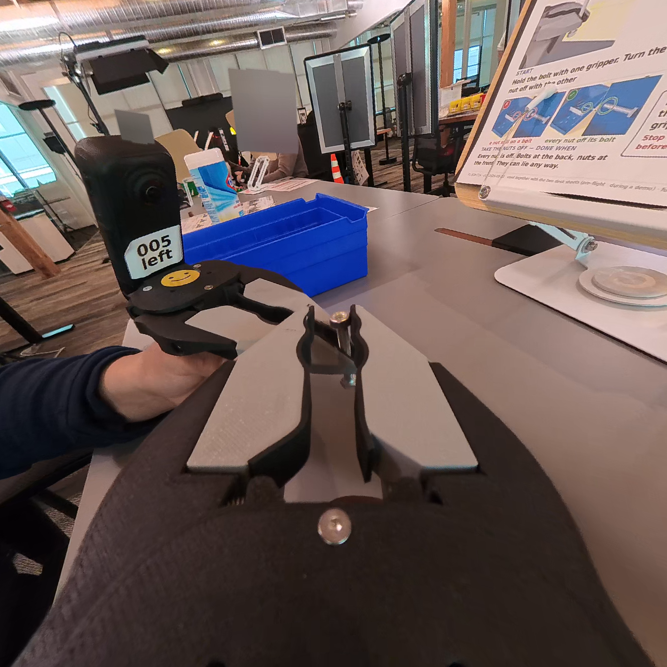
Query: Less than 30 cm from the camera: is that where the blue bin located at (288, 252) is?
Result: no
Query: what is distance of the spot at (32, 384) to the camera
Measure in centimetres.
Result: 26.2 cm
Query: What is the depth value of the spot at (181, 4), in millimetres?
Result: 4010 mm
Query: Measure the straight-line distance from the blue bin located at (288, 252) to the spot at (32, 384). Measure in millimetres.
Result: 293 mm
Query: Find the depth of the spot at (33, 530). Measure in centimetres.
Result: 38.3 cm
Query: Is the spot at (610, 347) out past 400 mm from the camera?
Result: no
